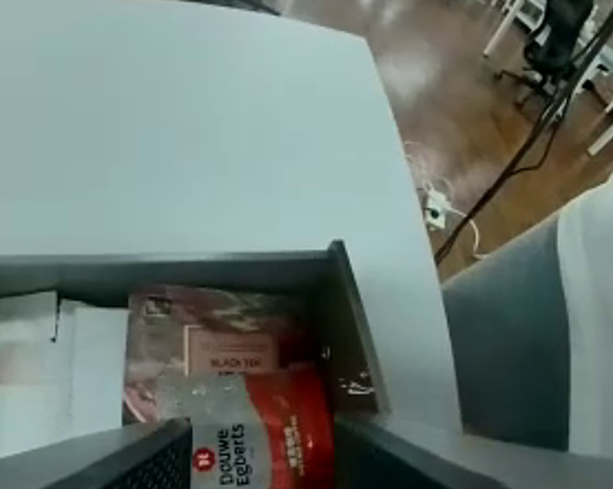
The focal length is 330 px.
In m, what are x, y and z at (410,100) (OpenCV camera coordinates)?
(0.640, -0.858, 1.911)

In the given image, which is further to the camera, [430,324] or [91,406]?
[430,324]

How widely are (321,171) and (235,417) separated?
16.4 cm

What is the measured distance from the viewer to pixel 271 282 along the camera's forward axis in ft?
0.436

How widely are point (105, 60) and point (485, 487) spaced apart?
33.3 centimetres

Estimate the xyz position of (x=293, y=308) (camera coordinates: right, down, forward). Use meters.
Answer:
(-0.005, 0.027, 0.139)

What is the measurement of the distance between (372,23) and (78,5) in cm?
271.0

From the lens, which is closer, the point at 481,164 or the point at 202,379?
the point at 202,379

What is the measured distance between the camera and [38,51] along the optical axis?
0.210 metres

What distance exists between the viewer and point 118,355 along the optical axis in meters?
0.102

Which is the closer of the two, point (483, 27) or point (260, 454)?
point (260, 454)

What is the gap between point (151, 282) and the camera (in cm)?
11.4

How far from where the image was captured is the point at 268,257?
12.3 centimetres

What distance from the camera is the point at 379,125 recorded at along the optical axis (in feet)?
0.898

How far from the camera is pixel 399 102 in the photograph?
1863 millimetres

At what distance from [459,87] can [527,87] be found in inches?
41.86

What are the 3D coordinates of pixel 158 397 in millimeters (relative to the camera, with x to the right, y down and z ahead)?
(-49, 52, 99)

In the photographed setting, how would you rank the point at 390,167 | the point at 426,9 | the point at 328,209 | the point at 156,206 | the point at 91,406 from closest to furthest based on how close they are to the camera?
the point at 91,406 → the point at 156,206 → the point at 328,209 → the point at 390,167 → the point at 426,9

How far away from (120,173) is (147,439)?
0.491 feet

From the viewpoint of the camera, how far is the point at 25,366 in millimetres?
90

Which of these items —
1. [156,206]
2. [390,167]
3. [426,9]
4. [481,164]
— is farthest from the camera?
[426,9]

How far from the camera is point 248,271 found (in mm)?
124

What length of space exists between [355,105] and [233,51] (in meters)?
0.122
